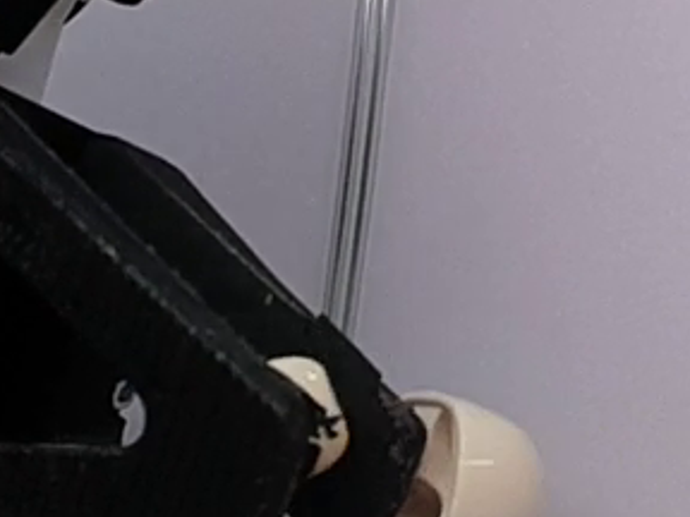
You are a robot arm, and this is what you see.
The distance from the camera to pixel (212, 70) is 0.836 m.
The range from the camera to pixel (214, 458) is 0.074 m.
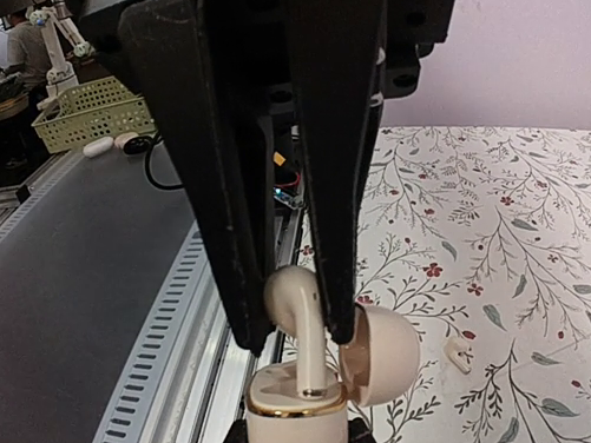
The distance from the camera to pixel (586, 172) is 0.476 m.
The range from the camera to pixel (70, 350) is 0.329 m.
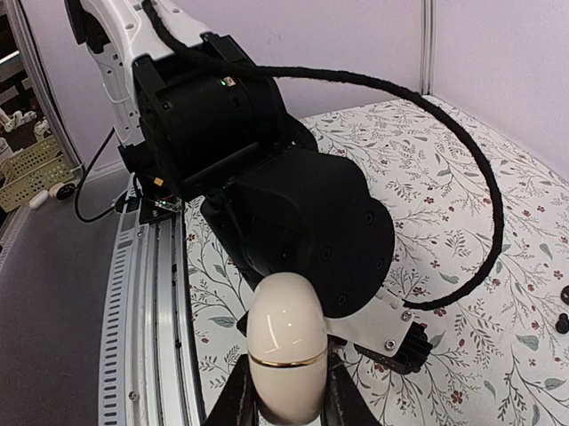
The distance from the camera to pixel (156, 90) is 0.141 m.
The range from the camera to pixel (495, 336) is 0.262 m.
